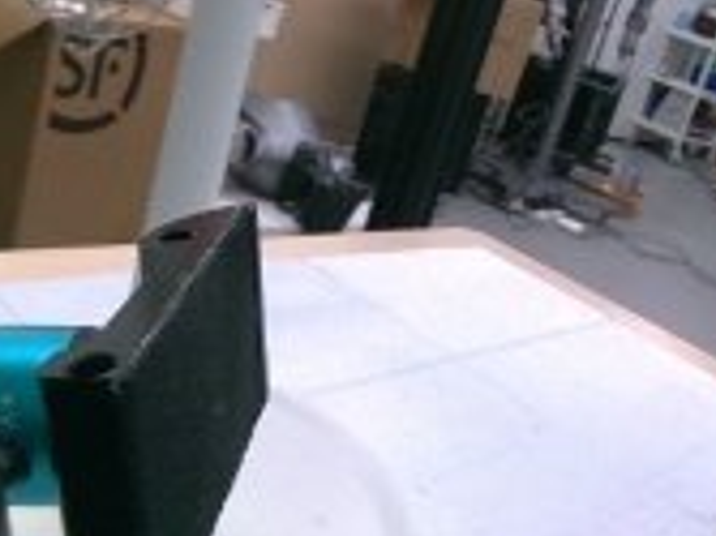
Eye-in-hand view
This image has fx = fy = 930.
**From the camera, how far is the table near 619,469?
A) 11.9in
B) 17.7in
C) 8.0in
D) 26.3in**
B)

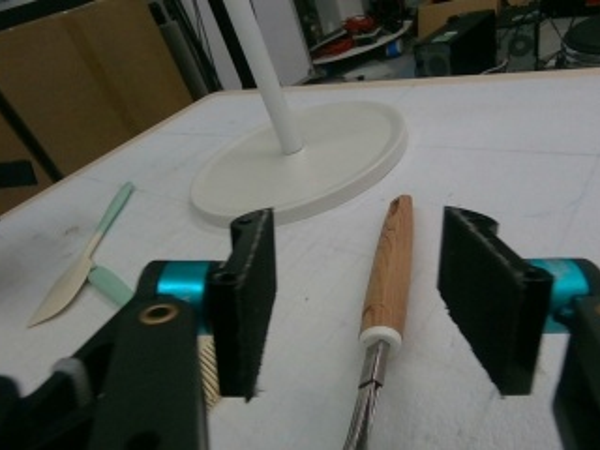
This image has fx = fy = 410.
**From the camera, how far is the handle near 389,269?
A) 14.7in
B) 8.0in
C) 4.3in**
B)

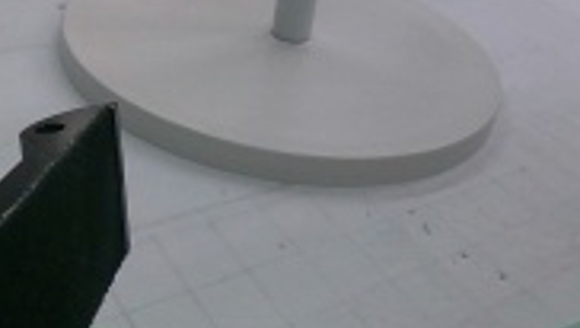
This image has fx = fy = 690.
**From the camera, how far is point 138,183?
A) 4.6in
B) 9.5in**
B)

